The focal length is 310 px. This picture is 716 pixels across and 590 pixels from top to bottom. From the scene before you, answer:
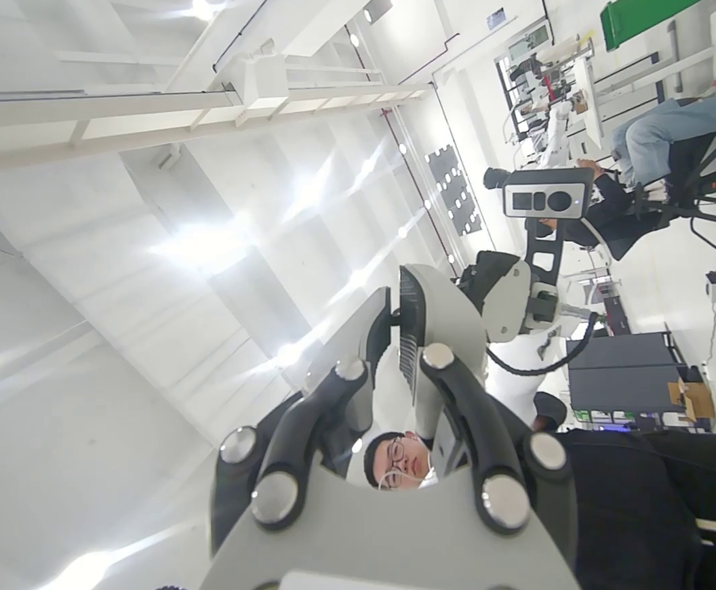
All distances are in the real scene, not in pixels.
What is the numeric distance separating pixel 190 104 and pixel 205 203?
129.5 centimetres

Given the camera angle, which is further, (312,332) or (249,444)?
(312,332)

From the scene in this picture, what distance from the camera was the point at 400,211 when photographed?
23.211 feet

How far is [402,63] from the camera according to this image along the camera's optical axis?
649.6cm

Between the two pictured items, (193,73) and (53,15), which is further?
(193,73)

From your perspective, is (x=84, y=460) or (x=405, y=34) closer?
(x=84, y=460)

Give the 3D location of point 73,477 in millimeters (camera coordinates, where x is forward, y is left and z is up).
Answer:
(3757, 3043, -1977)

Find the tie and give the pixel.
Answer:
[397,319]

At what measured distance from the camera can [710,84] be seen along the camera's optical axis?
149.8cm

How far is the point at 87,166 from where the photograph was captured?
4.179 metres

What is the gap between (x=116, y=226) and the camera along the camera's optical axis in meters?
4.240

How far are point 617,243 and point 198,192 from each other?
16.922 feet

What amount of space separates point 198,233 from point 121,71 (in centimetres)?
208.3

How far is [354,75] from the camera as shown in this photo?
20.824 feet

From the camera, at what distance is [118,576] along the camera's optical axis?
370.9cm

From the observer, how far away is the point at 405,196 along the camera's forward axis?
23.755 ft

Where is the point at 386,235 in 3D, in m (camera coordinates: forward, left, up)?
(6.601, -0.667, 1.323)

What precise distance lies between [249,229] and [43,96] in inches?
94.83
